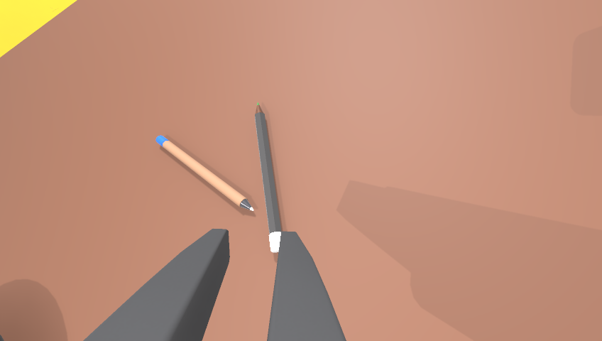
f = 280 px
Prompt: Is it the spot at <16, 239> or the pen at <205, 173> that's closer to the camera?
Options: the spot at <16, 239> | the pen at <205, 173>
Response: the pen at <205, 173>

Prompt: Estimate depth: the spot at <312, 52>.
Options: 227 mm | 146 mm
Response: 227 mm

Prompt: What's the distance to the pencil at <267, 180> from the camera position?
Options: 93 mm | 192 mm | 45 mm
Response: 192 mm

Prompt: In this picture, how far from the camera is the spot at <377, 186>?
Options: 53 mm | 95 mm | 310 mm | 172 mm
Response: 172 mm

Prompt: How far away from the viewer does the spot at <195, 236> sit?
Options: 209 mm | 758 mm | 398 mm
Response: 209 mm

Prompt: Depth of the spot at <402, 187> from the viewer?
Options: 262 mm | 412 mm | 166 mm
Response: 166 mm

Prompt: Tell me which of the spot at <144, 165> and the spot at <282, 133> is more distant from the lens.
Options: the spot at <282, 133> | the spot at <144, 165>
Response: the spot at <144, 165>

